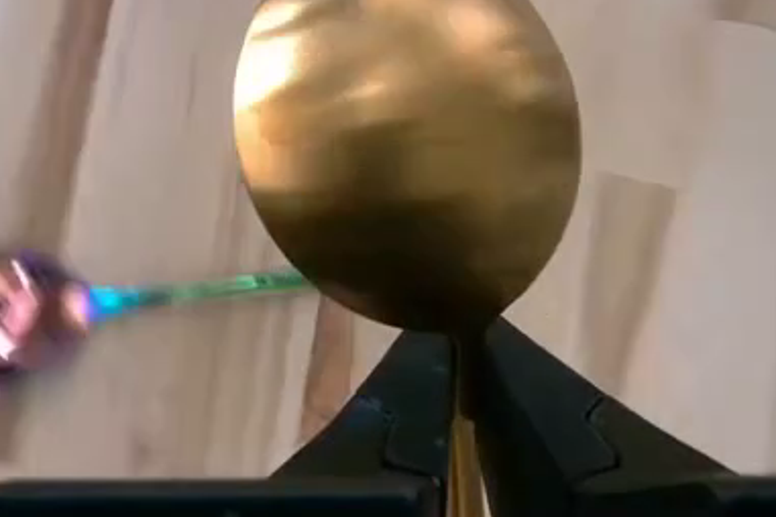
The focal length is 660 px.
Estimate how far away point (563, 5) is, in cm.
25.0
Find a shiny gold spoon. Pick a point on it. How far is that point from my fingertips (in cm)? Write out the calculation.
Where the fingertips would meet: at (464, 344), depth ≈ 11.0 cm
Shiny gold spoon: at (406, 94), depth ≈ 8.1 cm
Ahead = object depth − fingertip depth = 8.1 − 11.0 = -2.9 cm
Right of the fingertips ≈ -1.0 cm
Down from the fingertips ≈ -3.6 cm
Straight-line distance = √(ahead² + right² + down²) = √((-2.9)² + (-1.0)² + (-3.6)²) = 4.7 cm
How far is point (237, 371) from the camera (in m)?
0.225
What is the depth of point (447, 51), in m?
0.082
